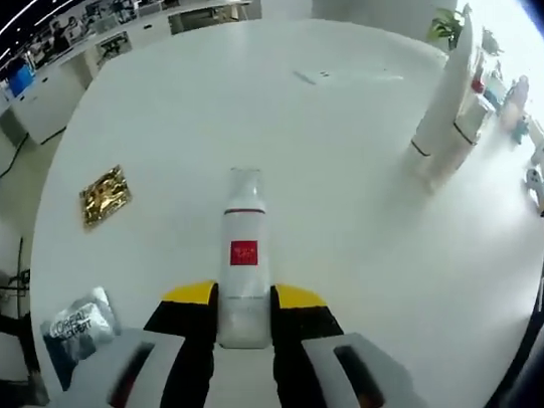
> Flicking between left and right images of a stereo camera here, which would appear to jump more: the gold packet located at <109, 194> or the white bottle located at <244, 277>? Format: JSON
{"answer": "the white bottle"}
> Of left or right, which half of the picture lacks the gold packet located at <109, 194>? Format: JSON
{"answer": "right"}
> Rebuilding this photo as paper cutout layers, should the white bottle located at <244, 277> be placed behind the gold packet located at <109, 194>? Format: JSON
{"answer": "no"}
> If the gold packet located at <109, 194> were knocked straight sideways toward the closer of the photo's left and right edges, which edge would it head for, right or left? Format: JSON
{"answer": "left"}
